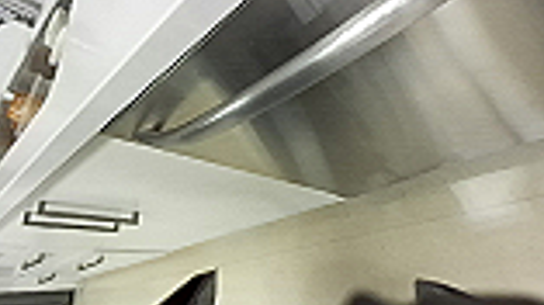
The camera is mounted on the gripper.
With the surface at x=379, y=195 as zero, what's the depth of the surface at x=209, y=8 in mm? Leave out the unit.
-733

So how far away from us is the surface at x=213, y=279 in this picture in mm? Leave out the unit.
123

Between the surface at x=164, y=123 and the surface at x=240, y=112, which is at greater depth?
surface at x=164, y=123

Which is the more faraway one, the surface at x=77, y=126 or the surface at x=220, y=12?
surface at x=77, y=126

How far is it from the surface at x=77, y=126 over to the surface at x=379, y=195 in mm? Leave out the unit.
845

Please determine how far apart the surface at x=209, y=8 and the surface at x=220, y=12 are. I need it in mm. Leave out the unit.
9

